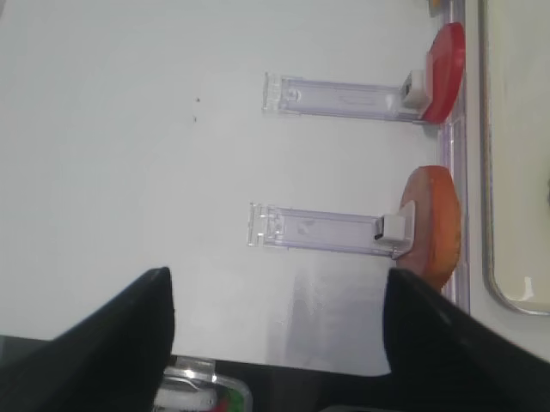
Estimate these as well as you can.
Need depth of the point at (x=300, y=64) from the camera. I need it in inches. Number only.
16.1

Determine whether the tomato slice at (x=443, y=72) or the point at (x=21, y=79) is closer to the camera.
tomato slice at (x=443, y=72)

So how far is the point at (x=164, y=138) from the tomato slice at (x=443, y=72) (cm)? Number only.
24.7

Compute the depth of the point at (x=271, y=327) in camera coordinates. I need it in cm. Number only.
34.6

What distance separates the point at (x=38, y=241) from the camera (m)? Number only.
0.368

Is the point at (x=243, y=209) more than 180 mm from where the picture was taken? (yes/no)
Yes.

